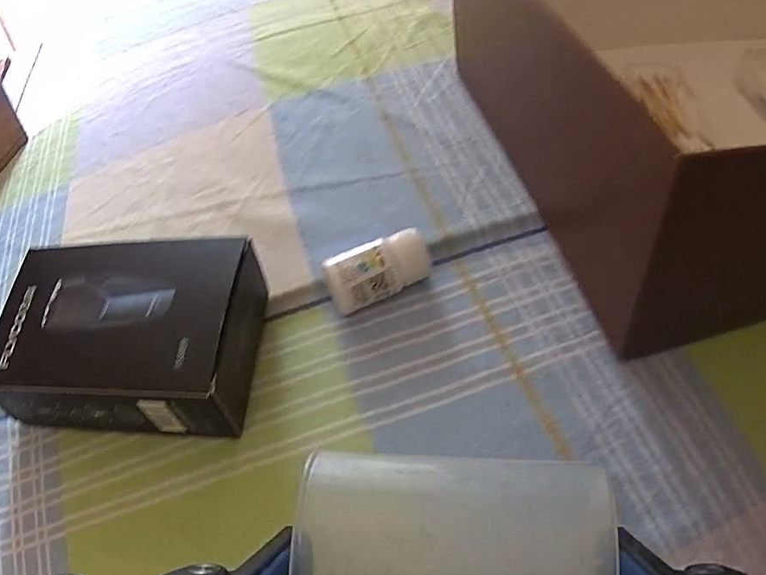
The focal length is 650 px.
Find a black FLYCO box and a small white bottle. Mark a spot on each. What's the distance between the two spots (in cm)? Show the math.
Black FLYCO box: pixel (138, 337), depth ≈ 24.2 cm
Small white bottle: pixel (364, 275), depth ≈ 28.5 cm
Difference in the image plane ≈ 9.3 cm
Depth difference = 28.5 - 24.2 = 4.3 cm
Distance = √(difference in the image plane² + depth difference²) = √(9.3² + 4.3²) = 10.2 cm
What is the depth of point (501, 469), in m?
0.144
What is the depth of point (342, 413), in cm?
27.2
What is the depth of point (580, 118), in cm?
23.6
